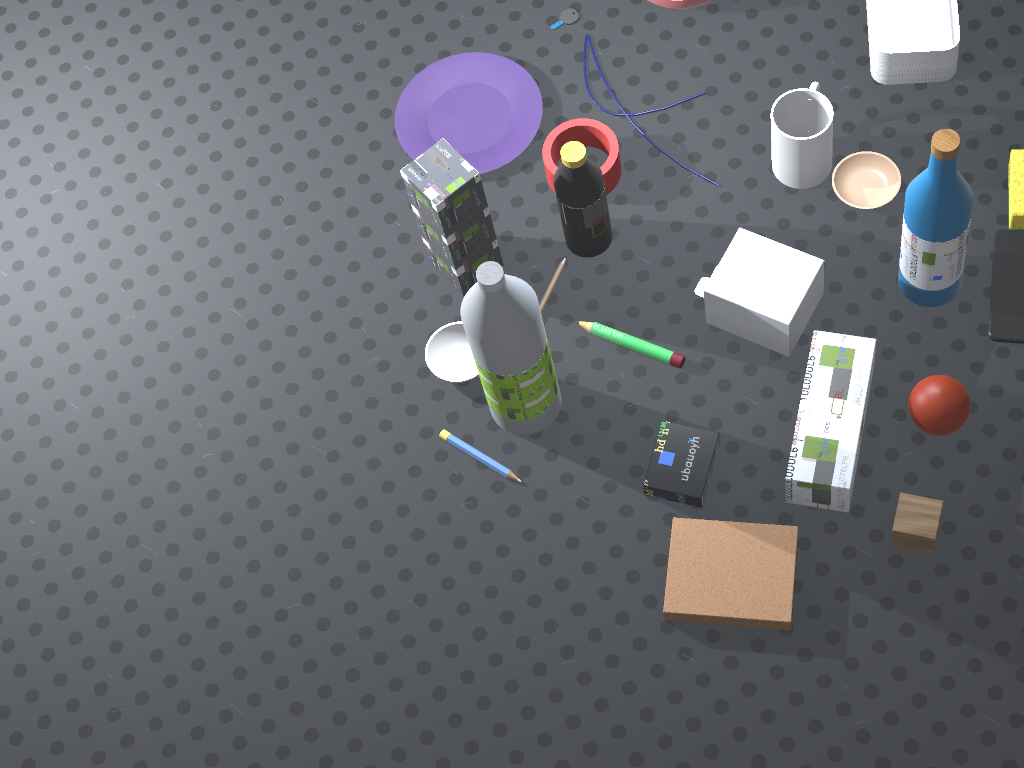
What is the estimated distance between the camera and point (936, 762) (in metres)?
2.102

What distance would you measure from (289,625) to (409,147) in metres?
0.664

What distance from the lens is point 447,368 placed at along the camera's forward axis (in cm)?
240.0

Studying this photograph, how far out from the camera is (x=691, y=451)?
2.279m

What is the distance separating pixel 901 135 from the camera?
8.112 feet

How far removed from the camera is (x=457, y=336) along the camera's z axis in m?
2.411

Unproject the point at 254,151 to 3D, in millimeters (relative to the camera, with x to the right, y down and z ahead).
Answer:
(-344, -310, 2594)

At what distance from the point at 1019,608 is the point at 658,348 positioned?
0.523 m

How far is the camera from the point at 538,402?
2.287 meters

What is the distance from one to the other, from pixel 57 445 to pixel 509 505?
58.1 cm

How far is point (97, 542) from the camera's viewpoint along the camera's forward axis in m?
2.358

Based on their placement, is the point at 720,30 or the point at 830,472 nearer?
the point at 830,472

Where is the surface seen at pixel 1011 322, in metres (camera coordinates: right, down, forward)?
(0.597, -0.073, 2.322)

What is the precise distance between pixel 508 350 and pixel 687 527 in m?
0.299

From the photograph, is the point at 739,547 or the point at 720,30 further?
the point at 720,30

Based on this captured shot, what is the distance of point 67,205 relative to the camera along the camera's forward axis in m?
2.594
